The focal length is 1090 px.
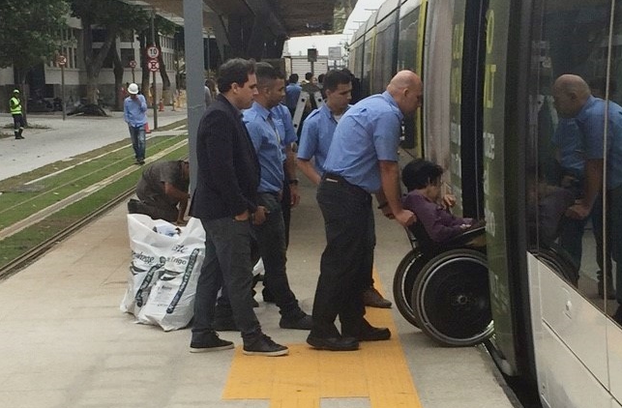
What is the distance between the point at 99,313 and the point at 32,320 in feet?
1.57

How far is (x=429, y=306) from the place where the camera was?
6.93 m

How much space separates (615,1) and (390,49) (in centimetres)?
1213

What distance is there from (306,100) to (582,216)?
48.3ft

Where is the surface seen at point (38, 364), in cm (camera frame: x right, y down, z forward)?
(-166, 98, 683)

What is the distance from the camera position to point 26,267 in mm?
10649

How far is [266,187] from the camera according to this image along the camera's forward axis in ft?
24.3

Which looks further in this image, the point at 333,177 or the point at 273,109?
the point at 273,109

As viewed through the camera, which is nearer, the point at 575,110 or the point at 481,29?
the point at 575,110

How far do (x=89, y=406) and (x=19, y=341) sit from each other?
5.83ft

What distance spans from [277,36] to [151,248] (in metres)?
15.9

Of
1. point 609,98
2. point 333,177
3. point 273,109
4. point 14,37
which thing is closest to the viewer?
point 609,98

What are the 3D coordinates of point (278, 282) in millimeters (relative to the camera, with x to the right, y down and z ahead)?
(-225, 542, 7625)

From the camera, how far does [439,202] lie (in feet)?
23.9

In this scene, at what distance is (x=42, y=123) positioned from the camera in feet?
163

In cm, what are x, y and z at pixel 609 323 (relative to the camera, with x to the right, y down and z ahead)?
(99, 40, 363)

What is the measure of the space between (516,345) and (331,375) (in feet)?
4.27

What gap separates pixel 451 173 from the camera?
8.18 meters

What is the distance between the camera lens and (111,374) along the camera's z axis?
653 cm

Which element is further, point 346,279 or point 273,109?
point 273,109

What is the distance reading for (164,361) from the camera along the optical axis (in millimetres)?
6827

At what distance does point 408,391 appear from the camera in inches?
238

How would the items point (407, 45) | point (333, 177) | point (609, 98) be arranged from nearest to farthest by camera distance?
point (609, 98) → point (333, 177) → point (407, 45)
